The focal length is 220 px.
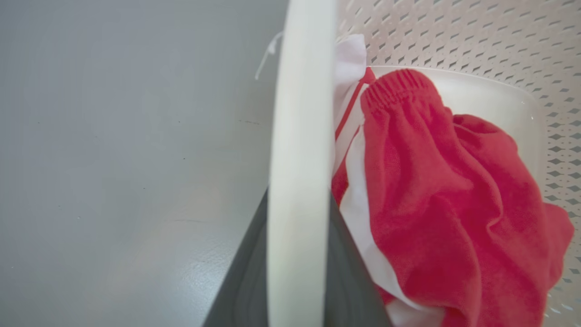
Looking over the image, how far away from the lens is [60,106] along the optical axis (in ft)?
0.619

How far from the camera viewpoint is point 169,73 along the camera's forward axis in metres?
0.196

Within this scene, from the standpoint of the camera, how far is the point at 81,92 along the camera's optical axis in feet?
0.623

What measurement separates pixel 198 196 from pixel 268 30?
163 millimetres

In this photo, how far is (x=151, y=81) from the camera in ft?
0.639

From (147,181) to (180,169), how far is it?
31 millimetres

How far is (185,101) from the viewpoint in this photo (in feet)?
0.648

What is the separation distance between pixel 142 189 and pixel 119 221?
35 mm

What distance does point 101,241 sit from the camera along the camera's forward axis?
0.620 ft

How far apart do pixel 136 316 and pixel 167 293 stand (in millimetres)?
34

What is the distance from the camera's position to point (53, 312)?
0.600 ft

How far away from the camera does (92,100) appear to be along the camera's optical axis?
19.1 centimetres

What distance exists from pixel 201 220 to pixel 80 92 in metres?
0.157

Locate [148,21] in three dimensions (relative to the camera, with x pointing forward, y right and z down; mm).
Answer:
(194, -127, -121)

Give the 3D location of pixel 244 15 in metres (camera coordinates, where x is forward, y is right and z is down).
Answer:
(0.201, -0.042, -0.128)

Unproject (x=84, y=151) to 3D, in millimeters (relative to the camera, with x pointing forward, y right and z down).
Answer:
(190, -182, -3)

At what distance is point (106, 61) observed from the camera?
19.2 cm

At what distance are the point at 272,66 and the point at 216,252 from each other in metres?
0.177
